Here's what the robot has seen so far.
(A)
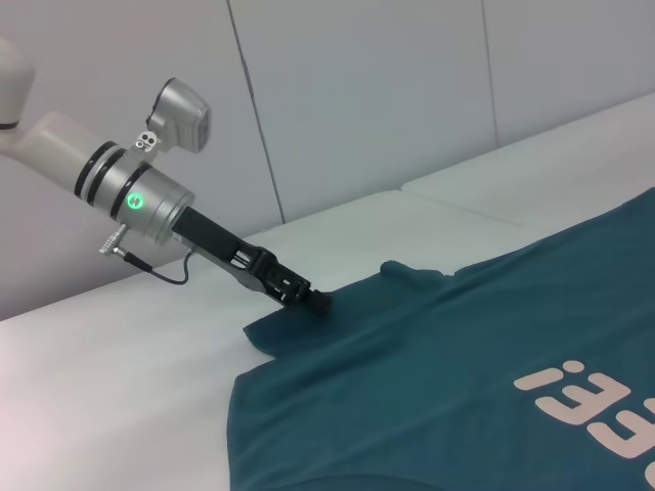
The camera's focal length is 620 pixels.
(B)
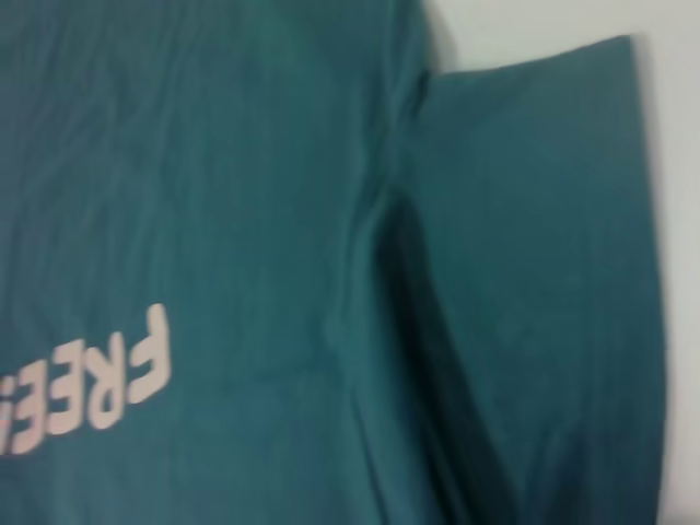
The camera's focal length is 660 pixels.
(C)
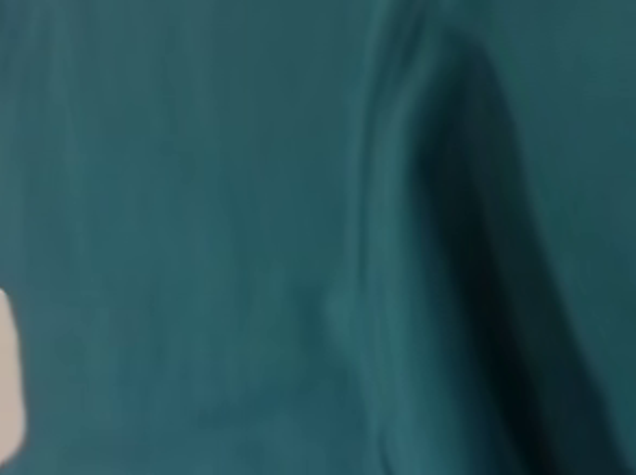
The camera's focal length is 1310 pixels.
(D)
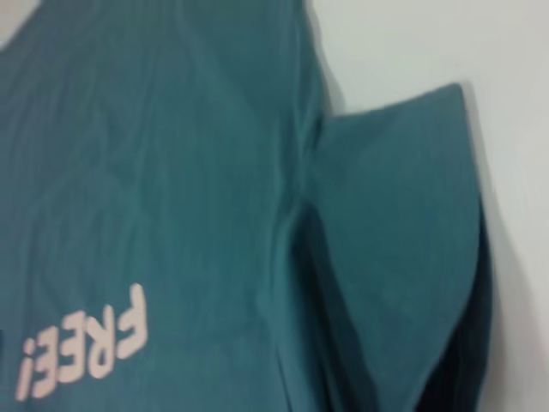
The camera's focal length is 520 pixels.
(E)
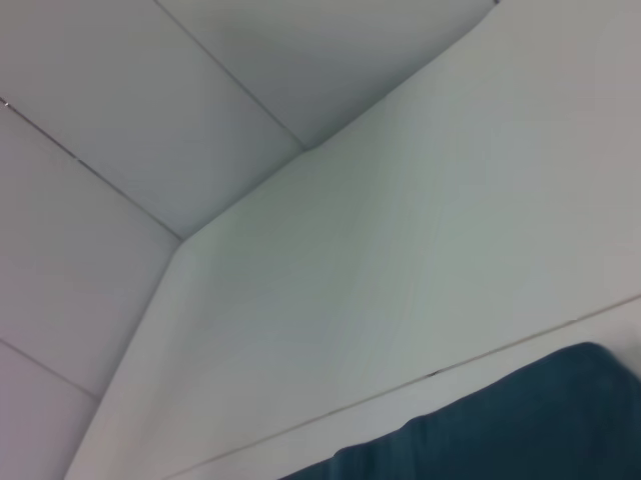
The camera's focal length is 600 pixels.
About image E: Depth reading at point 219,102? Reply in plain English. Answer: Estimated at 1.021 m.
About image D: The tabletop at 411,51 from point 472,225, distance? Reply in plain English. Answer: Around 0.105 m, point to point.
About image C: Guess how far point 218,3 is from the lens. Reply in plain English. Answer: It's 0.323 m away.
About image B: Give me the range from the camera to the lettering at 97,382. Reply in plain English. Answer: Approximately 0.371 m.
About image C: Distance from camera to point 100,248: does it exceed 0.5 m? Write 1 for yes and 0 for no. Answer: 0
